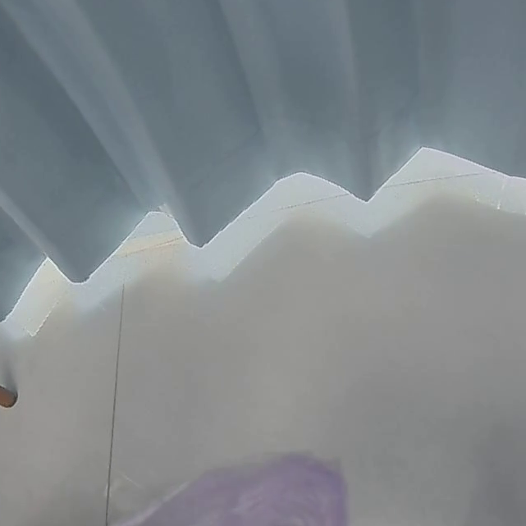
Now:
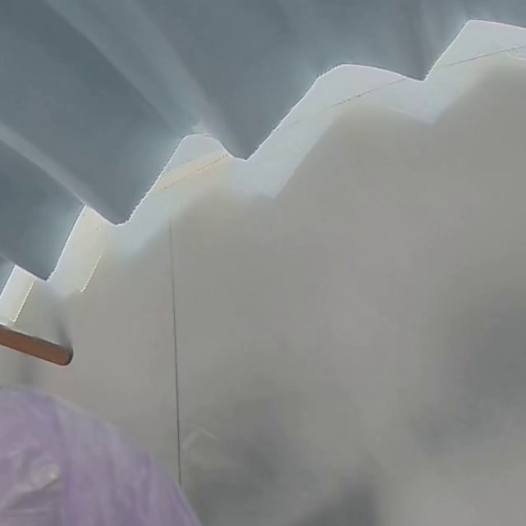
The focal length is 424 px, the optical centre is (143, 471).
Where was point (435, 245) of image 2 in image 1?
[353, 348]
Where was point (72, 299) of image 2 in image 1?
[22, 342]
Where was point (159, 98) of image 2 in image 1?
[131, 173]
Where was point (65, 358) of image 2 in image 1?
[9, 400]
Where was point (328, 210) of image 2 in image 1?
[266, 303]
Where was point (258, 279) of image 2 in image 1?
[196, 356]
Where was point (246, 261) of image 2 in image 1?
[187, 338]
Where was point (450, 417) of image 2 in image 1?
[347, 499]
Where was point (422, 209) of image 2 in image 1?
[346, 314]
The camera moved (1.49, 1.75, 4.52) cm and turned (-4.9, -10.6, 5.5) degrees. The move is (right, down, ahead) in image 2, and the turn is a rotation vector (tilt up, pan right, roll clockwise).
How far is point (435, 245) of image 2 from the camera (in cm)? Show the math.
Same point in image 1: (353, 348)
Lens distortion: too large to triangulate
Estimated depth ≈ 32.1 cm
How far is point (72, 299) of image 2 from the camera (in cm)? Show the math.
Same point in image 1: (22, 342)
Lens distortion: too large to triangulate
Estimated depth ≈ 65.4 cm
